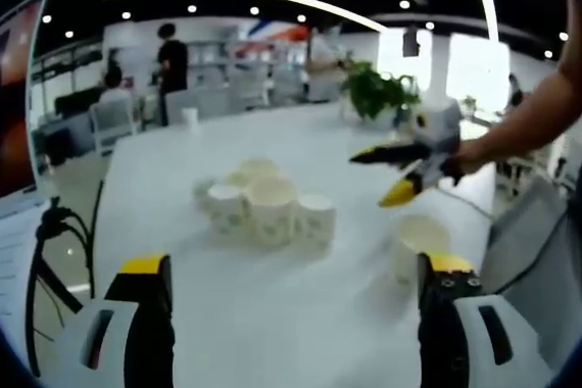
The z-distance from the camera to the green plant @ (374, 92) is 82 cm.
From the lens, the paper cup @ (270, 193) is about 30 cm away.
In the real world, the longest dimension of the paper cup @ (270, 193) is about 10 cm.
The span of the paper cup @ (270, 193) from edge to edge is 6 cm.
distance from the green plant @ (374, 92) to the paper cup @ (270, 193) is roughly 73 cm
